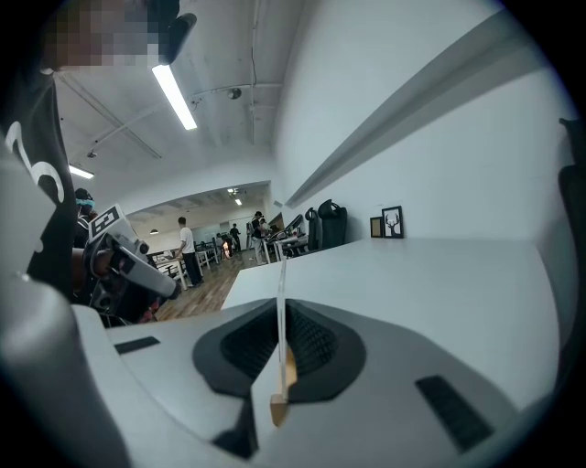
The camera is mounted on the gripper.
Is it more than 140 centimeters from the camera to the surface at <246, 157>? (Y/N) Y
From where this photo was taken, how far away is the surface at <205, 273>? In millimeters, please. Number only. 3866
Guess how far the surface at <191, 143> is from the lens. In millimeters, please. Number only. 2609
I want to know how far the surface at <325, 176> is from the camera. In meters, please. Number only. 1.485
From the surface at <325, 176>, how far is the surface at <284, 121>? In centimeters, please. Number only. 133.5
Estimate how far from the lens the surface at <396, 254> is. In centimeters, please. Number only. 53.1
